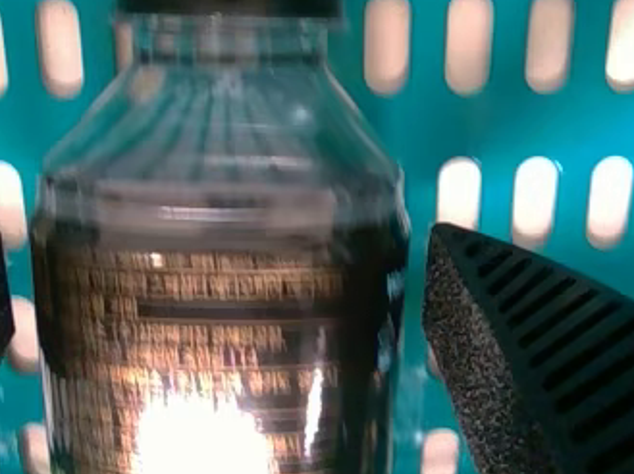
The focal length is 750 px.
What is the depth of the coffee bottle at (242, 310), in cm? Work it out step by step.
Actual size ~ 6.1 cm
Endpoints: (37, 310), (399, 310)
Size in the image = 399 - 37 = 362 px
Distance = focal length * actual size / size in the image = 750 * 6.1 / 362 = 12.6 cm
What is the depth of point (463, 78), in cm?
17.1
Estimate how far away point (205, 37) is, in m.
0.120
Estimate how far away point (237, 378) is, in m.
0.117
